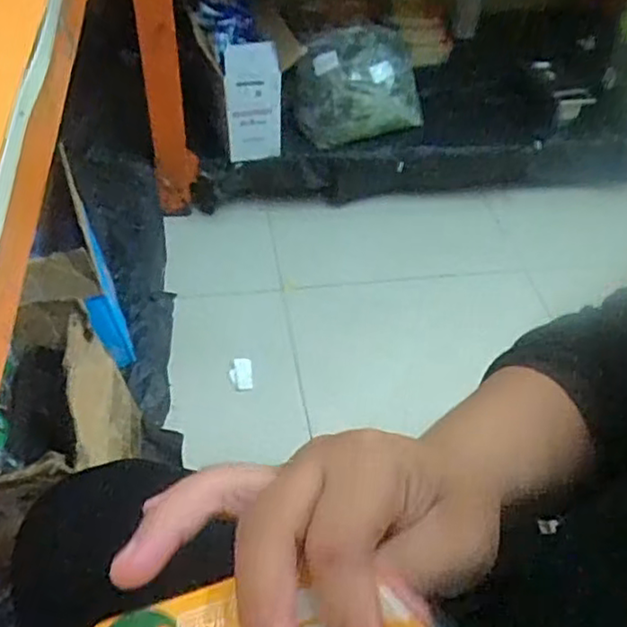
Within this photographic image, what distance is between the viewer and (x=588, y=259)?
5.648 ft

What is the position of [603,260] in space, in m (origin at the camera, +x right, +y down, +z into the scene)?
(0.756, -0.140, 1.729)

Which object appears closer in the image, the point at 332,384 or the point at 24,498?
the point at 24,498

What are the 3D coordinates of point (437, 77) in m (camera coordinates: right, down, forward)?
(0.325, -0.620, 1.742)

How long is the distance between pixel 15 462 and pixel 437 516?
701mm

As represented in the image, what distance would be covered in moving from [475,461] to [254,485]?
9.3 cm

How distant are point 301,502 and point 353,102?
1437mm

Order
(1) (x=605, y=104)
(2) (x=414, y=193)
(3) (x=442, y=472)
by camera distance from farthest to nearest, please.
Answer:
(2) (x=414, y=193) > (1) (x=605, y=104) > (3) (x=442, y=472)

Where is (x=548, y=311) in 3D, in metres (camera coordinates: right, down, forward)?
(0.621, -0.006, 1.750)

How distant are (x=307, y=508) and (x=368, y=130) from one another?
4.822ft

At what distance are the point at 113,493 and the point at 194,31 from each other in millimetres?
1062

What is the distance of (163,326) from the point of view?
1.25 m

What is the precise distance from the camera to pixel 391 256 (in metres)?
1.55

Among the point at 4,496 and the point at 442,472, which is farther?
the point at 4,496

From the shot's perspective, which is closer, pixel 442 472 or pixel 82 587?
pixel 442 472

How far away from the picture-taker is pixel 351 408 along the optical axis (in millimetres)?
1717

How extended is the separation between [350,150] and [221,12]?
0.42 metres

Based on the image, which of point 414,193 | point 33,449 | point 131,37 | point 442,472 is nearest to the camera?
point 442,472

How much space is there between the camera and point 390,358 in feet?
5.49

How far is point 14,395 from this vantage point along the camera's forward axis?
0.89m

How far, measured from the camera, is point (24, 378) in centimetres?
92.6

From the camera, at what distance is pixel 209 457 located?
5.167ft

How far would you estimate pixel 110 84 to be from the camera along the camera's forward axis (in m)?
1.38
